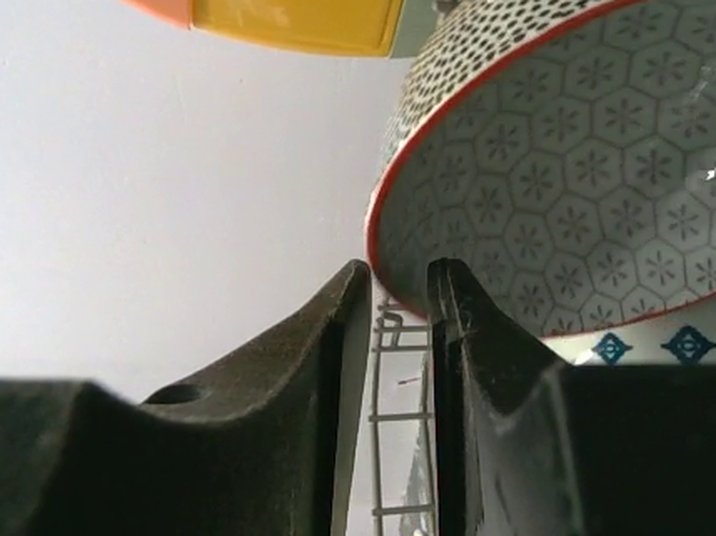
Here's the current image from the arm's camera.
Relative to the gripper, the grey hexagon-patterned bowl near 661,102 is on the right.
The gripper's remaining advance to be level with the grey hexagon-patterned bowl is 0.04m.
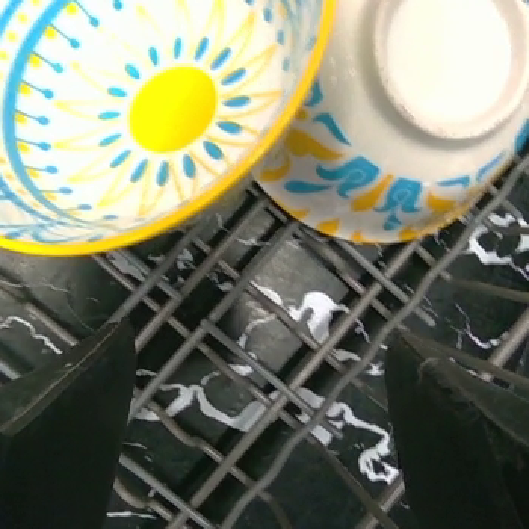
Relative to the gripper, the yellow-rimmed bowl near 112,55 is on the left.
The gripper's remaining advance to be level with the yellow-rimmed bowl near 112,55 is 0.10m.
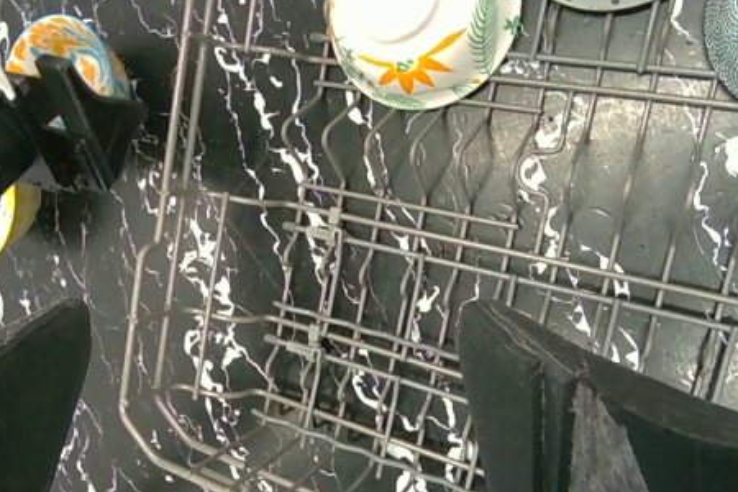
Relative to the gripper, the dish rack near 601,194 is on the right.
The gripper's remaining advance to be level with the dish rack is 0.17m.
